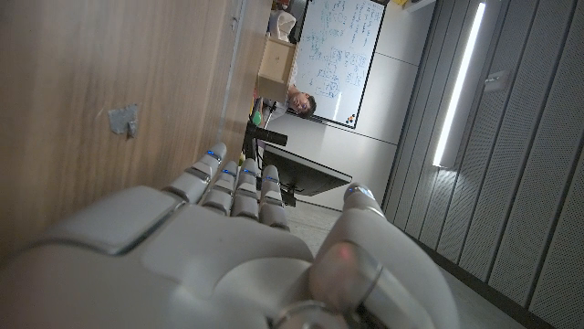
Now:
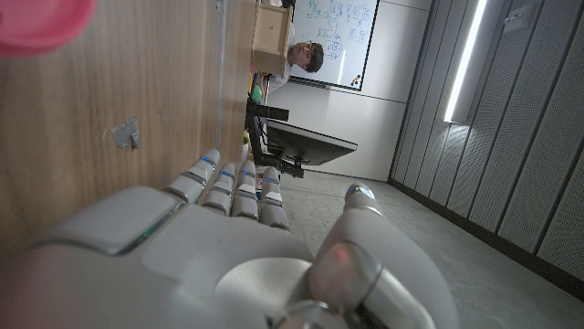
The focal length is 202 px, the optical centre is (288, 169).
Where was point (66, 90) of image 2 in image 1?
[66, 53]
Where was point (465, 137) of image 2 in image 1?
[454, 182]
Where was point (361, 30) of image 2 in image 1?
[358, 75]
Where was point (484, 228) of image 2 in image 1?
[474, 275]
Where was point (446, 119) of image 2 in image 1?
[435, 163]
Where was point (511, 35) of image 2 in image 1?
[491, 94]
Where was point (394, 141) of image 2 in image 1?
[385, 180]
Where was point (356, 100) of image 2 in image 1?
[350, 137]
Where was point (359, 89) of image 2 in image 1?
[353, 127]
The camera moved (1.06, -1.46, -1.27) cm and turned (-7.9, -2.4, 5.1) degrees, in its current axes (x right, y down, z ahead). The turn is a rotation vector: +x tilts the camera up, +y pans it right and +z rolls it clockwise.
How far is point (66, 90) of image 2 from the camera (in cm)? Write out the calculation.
Same point in image 1: (66, 53)
Lens distortion: small, but non-square pixels can throw off triangulation
Depth ≈ 9.9 cm
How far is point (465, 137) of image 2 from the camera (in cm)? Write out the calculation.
Same point in image 1: (454, 182)
Lens distortion: small
Corrected for the turn = (454, 182) rotated by (7.9, 2.4, -5.1) degrees = (469, 138)
Shift in x = 469 - 465 = 4 px, too small to triangulate
Depth ≈ 156.8 cm
